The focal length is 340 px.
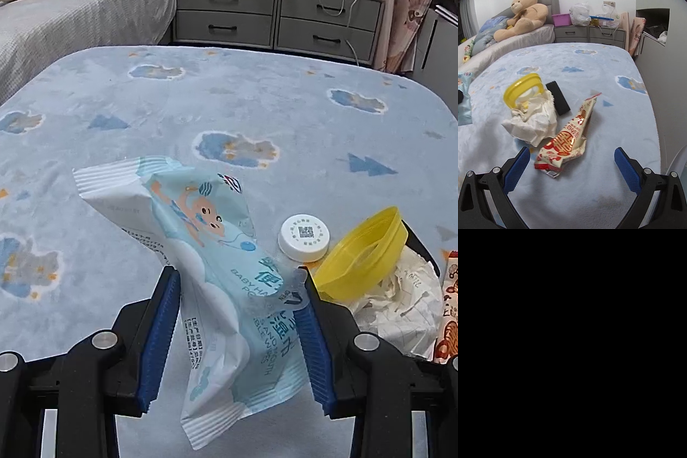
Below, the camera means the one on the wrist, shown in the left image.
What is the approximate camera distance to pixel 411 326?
164mm

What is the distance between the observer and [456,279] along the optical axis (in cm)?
22.1

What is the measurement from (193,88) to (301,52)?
1.187 m

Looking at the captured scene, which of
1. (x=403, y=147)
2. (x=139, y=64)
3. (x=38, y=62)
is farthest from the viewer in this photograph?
(x=38, y=62)

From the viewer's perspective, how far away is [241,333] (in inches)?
3.68

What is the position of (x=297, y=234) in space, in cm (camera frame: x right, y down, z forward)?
(5.1, 0.4, 25.0)

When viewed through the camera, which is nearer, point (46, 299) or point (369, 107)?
point (46, 299)

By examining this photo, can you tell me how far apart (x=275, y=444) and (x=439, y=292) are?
0.469 ft

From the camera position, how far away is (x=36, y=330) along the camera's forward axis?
200 millimetres

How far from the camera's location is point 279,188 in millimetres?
298

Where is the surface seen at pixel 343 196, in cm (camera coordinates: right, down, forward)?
(10.4, -2.9, 29.3)

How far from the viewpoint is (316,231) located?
0.823 ft

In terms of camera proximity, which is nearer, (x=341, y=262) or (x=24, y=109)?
(x=341, y=262)

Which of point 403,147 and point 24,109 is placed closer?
point 403,147

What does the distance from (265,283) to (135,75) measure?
446 millimetres

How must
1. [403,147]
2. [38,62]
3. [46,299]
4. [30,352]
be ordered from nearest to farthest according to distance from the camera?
[30,352]
[46,299]
[403,147]
[38,62]

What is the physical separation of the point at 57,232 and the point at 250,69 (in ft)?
1.200

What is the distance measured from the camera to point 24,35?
0.490m

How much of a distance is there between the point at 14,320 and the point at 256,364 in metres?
0.194

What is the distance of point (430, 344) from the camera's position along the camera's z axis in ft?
0.568

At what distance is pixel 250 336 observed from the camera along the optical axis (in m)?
0.096

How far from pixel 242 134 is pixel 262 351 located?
0.948 feet

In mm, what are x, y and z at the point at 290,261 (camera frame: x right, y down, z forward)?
(46, 24, 247)
